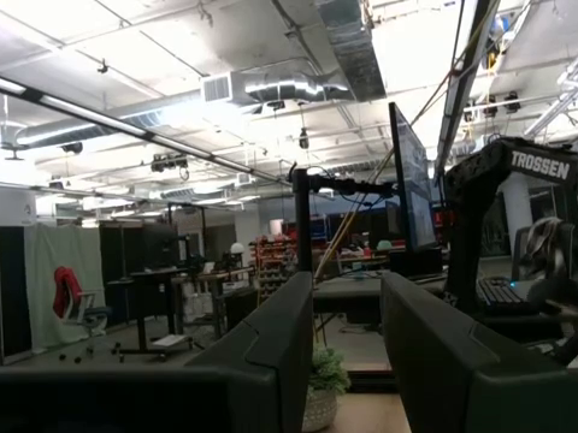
(1) farther from camera: the point at (127, 75) than the point at (361, 132)? Write 1 for yes and 0 for no.
Solution: 0
(2) Compute the depth of the point at (175, 273) in camera coordinates. Answer in m.
Solution: Approx. 4.13 m.
(3) whats closer to the camera the point at (440, 357) or the point at (248, 63)
Solution: The point at (440, 357).
(4) What's the range from the camera to the point at (63, 241) in m?
Solution: Approx. 4.05 m.
